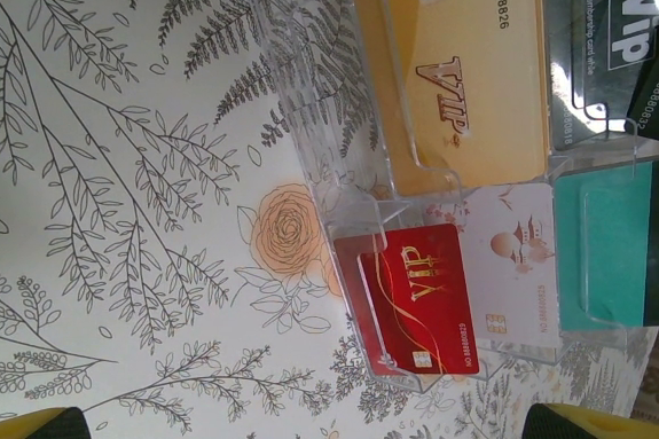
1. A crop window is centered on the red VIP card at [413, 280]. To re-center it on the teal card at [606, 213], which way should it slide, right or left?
right
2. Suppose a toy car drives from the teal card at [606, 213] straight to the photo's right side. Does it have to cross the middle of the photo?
no
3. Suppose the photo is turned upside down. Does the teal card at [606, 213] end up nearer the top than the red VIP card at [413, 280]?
no
